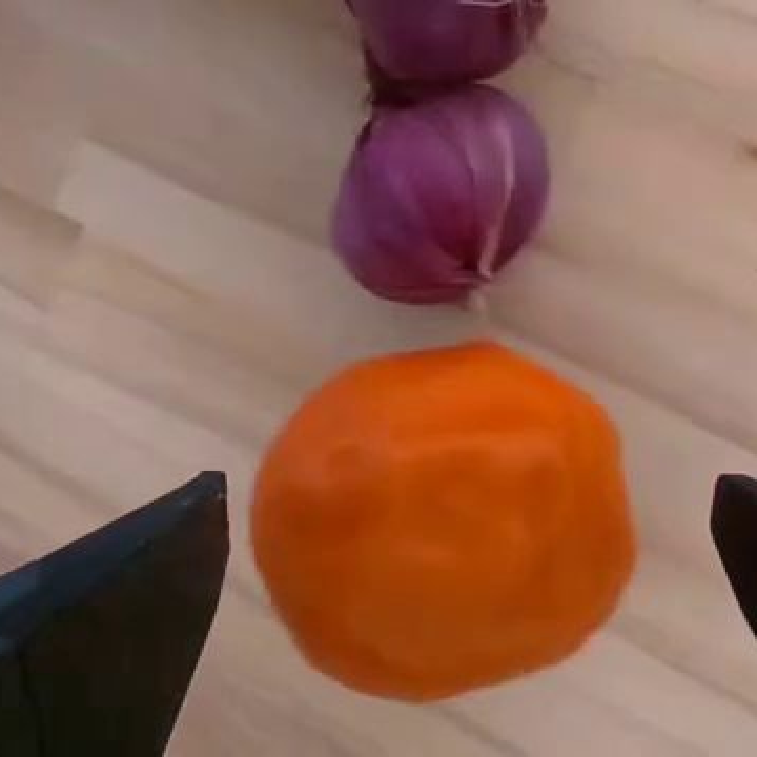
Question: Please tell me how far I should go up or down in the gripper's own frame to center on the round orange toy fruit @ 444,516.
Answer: down: 3 mm

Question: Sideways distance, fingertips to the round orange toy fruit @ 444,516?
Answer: left: 6 mm

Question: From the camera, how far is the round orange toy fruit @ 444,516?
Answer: 109 mm

